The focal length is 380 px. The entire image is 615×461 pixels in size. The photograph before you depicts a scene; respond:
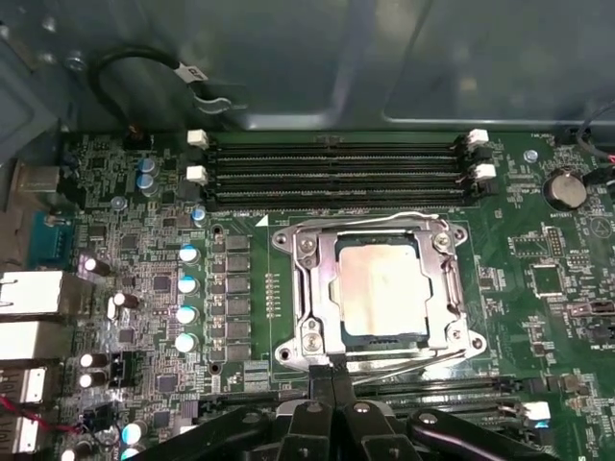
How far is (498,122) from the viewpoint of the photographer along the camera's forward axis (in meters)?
0.217

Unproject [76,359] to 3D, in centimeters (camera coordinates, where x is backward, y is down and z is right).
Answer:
(-17.0, 5.6, -10.3)

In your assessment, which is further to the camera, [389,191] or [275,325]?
[389,191]

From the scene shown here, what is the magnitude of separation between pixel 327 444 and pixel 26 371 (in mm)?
135

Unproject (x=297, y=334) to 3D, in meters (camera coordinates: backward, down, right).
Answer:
(-0.177, 0.047, -0.004)

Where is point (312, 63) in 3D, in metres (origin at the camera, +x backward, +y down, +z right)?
(-0.169, -0.076, 0.003)

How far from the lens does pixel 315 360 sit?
172 mm

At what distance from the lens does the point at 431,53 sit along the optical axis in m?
0.164

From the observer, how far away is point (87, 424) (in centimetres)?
14.8

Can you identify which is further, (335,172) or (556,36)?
(335,172)

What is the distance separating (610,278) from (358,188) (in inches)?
5.67

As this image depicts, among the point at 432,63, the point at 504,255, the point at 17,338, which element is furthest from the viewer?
the point at 504,255

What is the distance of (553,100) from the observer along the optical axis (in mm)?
200

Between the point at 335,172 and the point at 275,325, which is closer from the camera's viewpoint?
the point at 275,325

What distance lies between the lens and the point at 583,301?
0.197 meters

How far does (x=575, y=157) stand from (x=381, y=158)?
0.119 metres

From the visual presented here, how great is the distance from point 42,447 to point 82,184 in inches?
4.69

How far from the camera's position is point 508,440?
97mm

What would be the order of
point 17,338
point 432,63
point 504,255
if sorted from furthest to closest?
point 504,255 → point 432,63 → point 17,338

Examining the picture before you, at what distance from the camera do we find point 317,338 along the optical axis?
176mm

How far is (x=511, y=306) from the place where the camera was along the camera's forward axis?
0.193 metres

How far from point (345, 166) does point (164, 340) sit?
0.408ft

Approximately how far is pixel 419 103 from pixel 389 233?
7.0 cm
